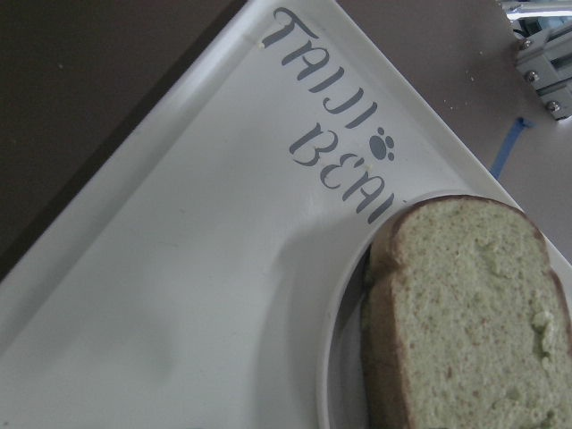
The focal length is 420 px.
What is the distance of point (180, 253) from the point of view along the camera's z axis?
18.6cm

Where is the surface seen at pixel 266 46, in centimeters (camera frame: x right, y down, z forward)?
(-1.0, -9.0, 22.0)

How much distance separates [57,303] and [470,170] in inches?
9.88

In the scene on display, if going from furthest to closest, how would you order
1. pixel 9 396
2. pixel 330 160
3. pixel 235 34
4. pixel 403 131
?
pixel 403 131 > pixel 330 160 > pixel 235 34 > pixel 9 396

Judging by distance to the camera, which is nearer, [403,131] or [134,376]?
[134,376]

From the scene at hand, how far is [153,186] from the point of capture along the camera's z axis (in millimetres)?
184

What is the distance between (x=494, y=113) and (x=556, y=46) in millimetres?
63

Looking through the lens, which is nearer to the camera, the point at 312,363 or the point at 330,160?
the point at 312,363

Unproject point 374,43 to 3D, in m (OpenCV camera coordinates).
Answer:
(0.055, -0.109, 0.260)

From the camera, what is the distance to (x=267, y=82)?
218 mm

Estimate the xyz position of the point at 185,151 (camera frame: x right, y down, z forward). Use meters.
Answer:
(-0.047, -0.030, 0.193)

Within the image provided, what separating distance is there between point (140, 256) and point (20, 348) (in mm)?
54

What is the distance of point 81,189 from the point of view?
171 millimetres

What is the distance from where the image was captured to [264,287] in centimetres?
20.4

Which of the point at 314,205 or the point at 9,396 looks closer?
the point at 9,396

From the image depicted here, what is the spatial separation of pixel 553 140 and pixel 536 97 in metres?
0.04

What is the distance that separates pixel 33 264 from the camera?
0.16m

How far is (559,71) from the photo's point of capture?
0.31 meters

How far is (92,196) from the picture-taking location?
0.558ft

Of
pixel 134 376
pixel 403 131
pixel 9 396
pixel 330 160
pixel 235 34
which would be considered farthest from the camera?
pixel 403 131

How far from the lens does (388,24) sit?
26.8 centimetres

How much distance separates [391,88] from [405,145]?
0.117 feet

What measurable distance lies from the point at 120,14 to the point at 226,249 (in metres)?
0.12
